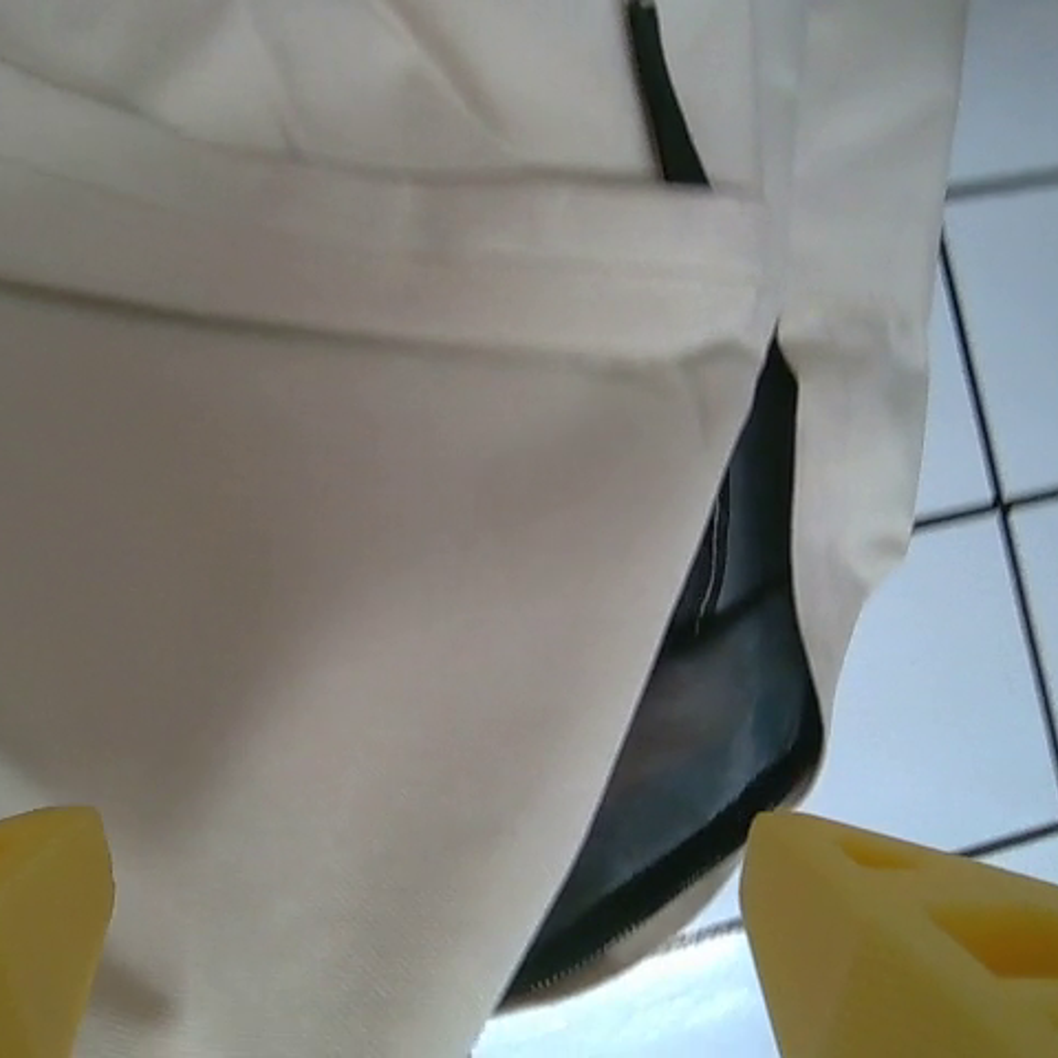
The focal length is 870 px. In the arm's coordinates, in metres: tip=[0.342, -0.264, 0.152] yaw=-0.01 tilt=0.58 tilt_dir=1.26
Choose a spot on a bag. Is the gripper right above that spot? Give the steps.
Bag: pixel (247, 402)
Spot straight below the gripper: (337, 730)
Gap right in the picture: about -0.022 m
Gap up in the picture: about 0.073 m
Picture right, in the arm's axes = (cos(yaw), sin(yaw)) = (cos(-0.01), sin(-0.01)) = (1.000, -0.010)
Picture up, in the arm's axes = (-sin(yaw), cos(yaw)) = (0.010, 1.000)
Move = gap right * picture right + gap up * picture up = -0.022 * (1.000, -0.010) + 0.073 * (0.010, 1.000) = (-0.021, 0.073) m
New position = tip + move = (0.342, -0.264) + (-0.021, 0.073) = (0.321, -0.191) m
Distance to move = sqrt((-0.021)^2 + 0.073^2) = 0.076 m
Lined up (within 0.02 m)? 0.076 >= 0.02, so no
